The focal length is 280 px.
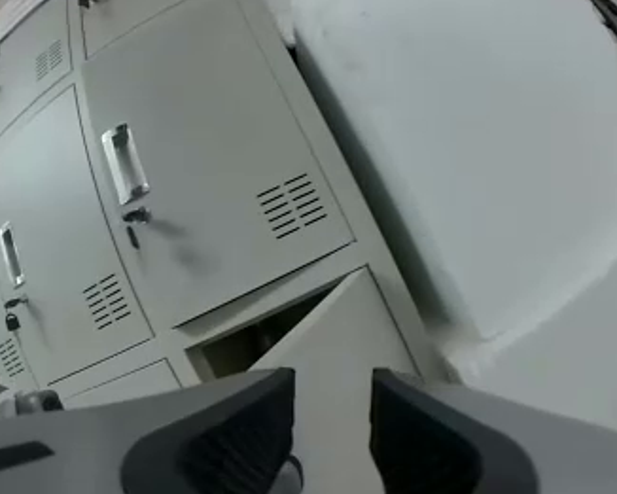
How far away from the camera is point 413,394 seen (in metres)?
0.083

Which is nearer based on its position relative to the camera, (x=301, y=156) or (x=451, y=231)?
(x=451, y=231)

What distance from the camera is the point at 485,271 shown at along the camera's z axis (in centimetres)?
27.5

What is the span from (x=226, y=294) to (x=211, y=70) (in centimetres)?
29.7

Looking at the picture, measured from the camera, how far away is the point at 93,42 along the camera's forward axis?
0.355m

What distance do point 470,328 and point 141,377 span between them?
432 mm

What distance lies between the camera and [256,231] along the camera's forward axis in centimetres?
34.0

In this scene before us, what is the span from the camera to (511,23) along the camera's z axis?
265mm

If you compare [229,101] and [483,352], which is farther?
[229,101]

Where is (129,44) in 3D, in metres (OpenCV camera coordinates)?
(-0.288, -0.310, 0.351)

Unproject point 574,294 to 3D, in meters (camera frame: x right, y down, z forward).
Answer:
(0.307, 0.060, 0.252)

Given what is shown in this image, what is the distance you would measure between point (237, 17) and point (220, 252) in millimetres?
337

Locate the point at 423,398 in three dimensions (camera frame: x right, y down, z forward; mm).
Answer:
(35, 48, 80)

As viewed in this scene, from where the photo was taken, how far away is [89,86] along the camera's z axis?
355mm

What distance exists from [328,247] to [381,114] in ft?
0.533

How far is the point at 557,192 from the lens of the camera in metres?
0.270

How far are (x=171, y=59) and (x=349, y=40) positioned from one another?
0.257 metres

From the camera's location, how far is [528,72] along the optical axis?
0.876 ft

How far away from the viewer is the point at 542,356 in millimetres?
255

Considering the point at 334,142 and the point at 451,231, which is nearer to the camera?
the point at 451,231

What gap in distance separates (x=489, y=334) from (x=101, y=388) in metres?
0.531
